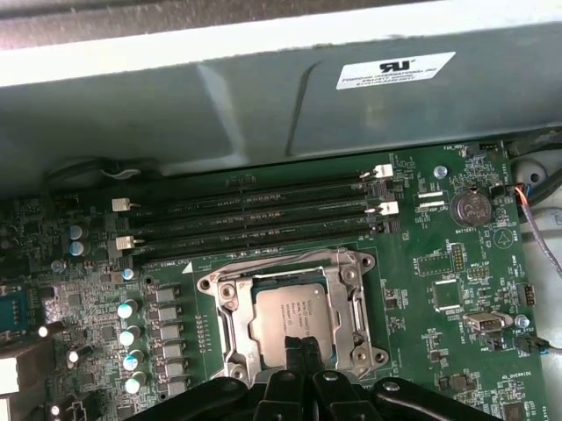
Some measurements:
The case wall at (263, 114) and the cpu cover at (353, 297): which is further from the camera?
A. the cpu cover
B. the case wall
A
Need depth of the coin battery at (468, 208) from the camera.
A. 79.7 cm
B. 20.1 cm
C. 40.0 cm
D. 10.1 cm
B
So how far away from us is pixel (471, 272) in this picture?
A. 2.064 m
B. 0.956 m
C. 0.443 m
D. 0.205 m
D
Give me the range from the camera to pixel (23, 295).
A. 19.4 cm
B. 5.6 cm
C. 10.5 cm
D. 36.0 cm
A
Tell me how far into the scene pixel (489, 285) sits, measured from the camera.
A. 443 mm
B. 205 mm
B
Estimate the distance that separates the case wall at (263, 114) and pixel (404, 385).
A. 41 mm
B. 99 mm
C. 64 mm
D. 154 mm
B
